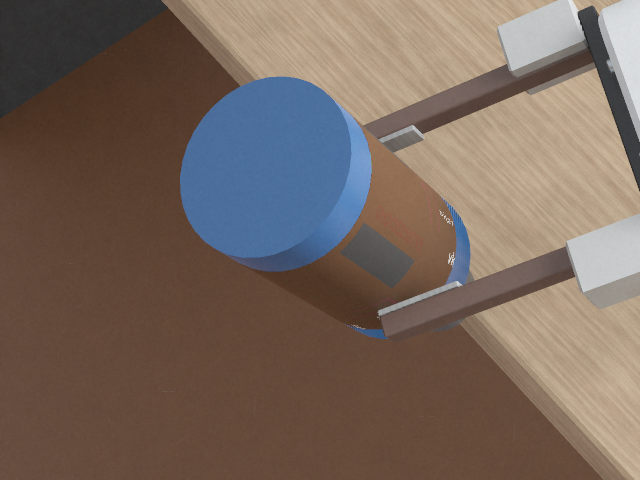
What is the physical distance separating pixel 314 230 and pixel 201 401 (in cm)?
125.7

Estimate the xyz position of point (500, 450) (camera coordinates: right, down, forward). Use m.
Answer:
(0.207, 0.242, 1.616)

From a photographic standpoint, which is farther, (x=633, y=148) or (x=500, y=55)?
(x=500, y=55)

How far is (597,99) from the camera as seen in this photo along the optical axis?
74.8cm

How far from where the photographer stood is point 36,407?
5.375 ft

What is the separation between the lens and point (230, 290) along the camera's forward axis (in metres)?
1.701

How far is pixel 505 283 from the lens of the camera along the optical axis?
452 millimetres

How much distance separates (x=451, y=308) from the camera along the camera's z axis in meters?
0.458

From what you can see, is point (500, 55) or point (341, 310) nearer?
point (341, 310)

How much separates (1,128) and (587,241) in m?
1.450

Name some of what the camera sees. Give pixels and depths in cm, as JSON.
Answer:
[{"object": "bottle", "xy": [318, 204], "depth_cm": 40.8}]

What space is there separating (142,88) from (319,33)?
1.083 m

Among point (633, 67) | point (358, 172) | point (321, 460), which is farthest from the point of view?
point (321, 460)

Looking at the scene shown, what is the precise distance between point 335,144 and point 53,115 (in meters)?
1.441

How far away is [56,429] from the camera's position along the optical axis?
64.05 inches

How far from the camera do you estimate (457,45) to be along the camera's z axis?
30.02 inches

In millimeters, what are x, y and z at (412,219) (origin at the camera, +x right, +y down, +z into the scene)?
(30, -7, 450)

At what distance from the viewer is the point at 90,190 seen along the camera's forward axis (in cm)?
175.8
